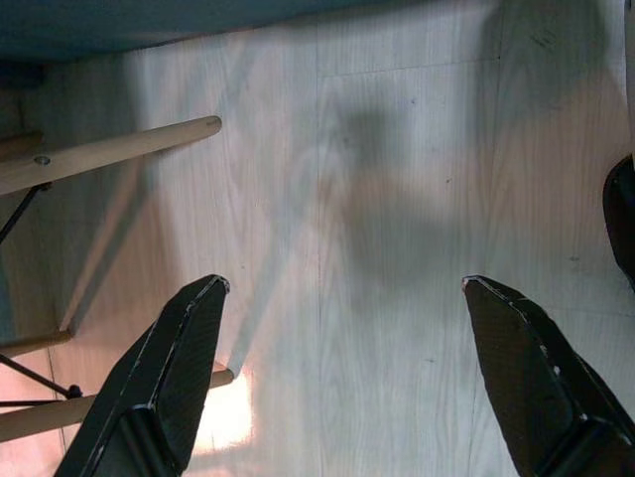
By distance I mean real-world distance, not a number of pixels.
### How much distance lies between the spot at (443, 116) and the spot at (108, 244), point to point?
The distance of the spot at (443, 116) from the spot at (108, 244) is about 22.7 inches.

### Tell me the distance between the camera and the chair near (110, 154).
The chair near (110, 154) has a depth from the camera of 17.7 inches.

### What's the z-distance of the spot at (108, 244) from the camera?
The spot at (108, 244) sits 27.4 inches from the camera.

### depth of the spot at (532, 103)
The depth of the spot at (532, 103) is 16.3 inches.

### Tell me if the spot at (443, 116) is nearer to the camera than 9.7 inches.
no

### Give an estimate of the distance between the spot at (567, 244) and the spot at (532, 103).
The 3D distance between the spot at (567, 244) and the spot at (532, 103) comes to 5.9 inches.

